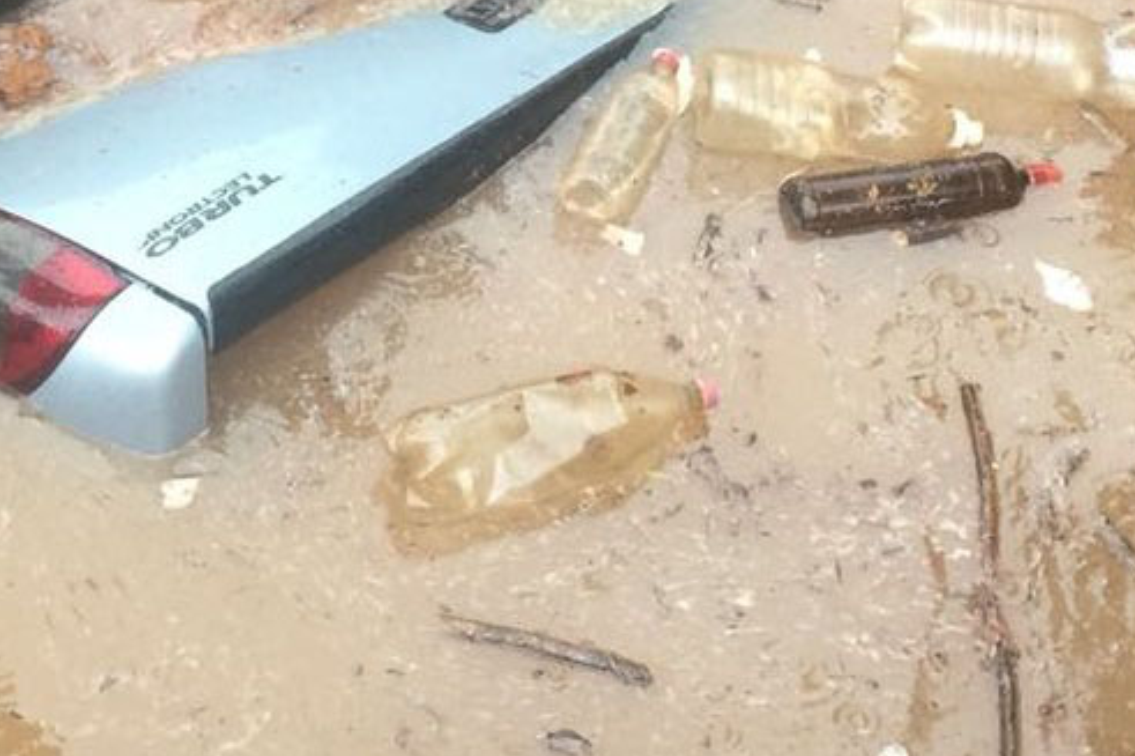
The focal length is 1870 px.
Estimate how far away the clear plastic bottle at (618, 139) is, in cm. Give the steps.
Opposite edges: (668, 49), (582, 224)
Actual size ~ 33.9 cm
Apparent size = sqrt((668 - 582)**2 + (224 - 49)**2) = 195 px
Depth = focal length * actual size / apparent size = 1870 * 33.9 / 195 = 325.1 cm
